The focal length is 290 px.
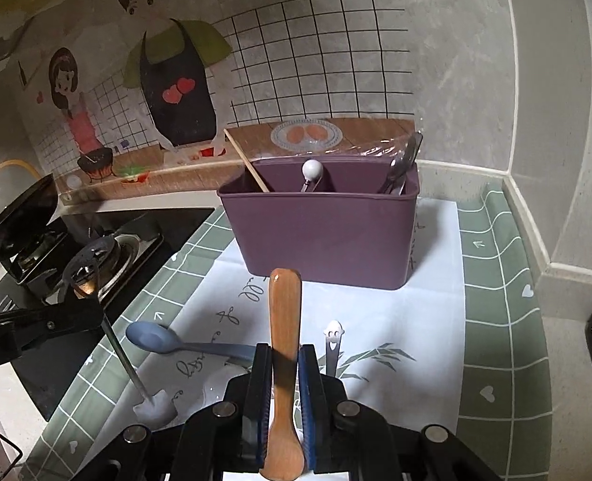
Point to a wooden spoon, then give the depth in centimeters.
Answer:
(284,307), 11.2 centimeters

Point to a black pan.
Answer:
[17, 213]

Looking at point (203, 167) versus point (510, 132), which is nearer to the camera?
point (510, 132)

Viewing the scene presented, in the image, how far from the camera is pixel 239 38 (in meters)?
0.359

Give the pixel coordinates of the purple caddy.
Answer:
(324, 237)

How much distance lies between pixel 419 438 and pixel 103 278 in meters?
0.445

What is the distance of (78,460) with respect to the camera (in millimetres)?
158

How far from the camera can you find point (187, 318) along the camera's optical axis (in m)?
0.299

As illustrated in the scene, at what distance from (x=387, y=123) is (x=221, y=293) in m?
0.319

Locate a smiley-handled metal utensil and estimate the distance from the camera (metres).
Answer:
(333, 336), 0.249 metres

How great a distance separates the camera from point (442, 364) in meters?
0.206

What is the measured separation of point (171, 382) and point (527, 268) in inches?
14.48

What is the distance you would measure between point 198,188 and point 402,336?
0.485 meters

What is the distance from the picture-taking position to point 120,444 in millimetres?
52

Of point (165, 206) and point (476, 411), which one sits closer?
point (476, 411)

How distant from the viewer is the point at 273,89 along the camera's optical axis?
15.88 inches

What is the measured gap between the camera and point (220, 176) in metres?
0.532

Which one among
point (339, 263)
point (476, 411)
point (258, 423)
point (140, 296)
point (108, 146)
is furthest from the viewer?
point (108, 146)

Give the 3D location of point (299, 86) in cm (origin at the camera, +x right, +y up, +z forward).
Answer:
(0.6, 22.9, 38.8)

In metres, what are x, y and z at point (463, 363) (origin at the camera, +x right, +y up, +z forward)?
(0.144, -0.099, 0.201)

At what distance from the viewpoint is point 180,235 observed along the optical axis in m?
0.436
